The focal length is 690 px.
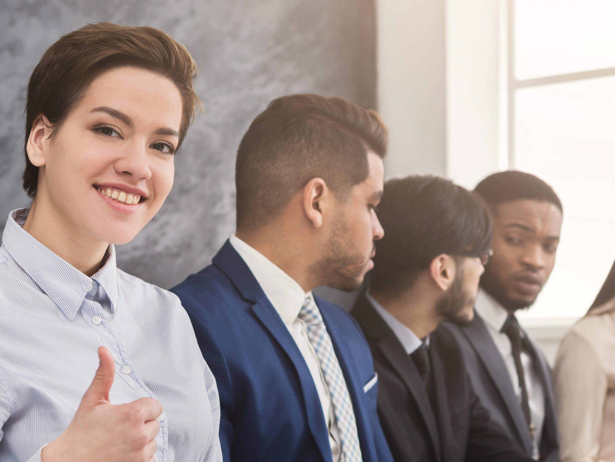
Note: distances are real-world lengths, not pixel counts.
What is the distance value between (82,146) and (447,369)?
154cm

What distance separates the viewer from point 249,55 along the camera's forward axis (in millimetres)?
2359

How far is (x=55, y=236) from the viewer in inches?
40.5

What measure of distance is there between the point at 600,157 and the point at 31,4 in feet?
8.73

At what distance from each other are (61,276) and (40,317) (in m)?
0.07

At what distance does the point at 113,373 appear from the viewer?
2.57ft

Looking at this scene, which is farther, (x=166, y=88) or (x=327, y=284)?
(x=327, y=284)

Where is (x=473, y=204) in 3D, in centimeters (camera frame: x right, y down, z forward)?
(55, -9, 228)

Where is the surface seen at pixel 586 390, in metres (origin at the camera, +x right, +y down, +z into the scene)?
(0.94, 0.54, 2.35)

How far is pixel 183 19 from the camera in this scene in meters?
2.07

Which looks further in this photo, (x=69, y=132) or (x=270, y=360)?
(x=270, y=360)

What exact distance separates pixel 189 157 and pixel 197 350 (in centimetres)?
99

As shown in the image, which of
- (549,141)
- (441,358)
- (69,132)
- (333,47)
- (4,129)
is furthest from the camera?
(549,141)

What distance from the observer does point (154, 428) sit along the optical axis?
846mm

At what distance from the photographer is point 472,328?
8.00ft

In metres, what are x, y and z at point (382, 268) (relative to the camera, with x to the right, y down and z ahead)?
(0.24, 0.12, 2.24)

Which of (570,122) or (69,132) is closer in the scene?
(69,132)

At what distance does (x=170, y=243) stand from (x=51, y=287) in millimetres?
1026

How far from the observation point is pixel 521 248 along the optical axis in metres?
2.57

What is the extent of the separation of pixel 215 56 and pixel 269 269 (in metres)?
0.83

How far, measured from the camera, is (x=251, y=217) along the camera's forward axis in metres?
1.83

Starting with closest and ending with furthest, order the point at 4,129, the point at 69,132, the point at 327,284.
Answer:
the point at 69,132 < the point at 4,129 < the point at 327,284

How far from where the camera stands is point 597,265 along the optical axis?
10.5 ft
